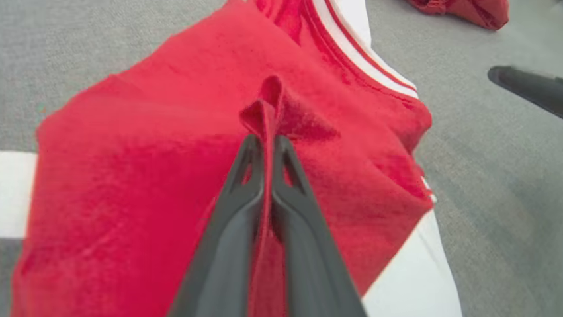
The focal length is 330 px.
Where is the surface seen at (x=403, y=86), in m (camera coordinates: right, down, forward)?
(0.075, -0.045, 0.200)

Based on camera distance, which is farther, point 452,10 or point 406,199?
point 452,10

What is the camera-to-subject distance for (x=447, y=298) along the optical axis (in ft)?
0.55

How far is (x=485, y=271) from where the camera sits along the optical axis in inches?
7.47

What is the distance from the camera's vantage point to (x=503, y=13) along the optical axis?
1.186ft

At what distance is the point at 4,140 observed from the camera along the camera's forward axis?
5.30 inches

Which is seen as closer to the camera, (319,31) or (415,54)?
(319,31)

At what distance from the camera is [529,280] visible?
0.658ft

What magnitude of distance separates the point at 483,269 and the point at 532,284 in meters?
0.04

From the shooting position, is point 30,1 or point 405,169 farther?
point 30,1

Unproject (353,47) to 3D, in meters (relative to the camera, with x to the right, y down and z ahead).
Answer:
(0.046, -0.070, 0.203)

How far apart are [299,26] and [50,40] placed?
0.514 ft

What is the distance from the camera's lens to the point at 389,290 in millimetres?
156

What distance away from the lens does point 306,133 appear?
121mm

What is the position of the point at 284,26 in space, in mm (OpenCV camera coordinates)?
(2, -88, 209)

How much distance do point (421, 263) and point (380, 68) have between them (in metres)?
0.11

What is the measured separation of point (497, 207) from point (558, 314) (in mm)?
67

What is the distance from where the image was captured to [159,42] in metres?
0.20

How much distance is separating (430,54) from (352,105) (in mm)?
197

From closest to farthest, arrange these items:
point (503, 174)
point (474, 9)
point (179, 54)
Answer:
point (179, 54)
point (503, 174)
point (474, 9)

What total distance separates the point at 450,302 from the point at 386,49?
0.652ft

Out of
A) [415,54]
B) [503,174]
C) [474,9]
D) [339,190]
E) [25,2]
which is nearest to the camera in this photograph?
[339,190]

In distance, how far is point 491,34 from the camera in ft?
1.25
